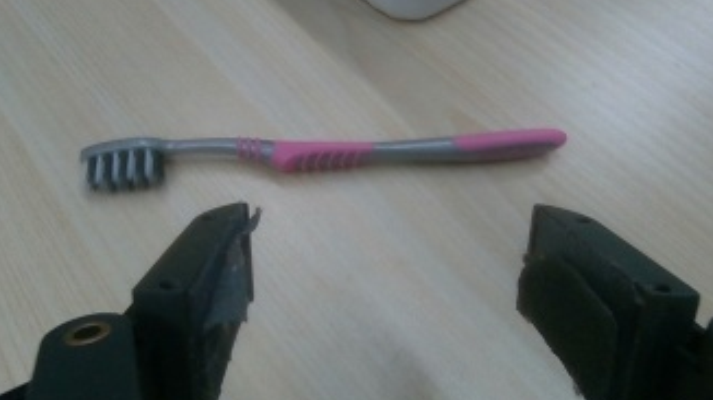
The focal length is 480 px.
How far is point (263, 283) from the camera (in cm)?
16.3
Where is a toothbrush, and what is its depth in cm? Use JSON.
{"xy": [125, 162], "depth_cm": 17.4}
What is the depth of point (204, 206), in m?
0.175
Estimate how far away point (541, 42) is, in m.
0.230
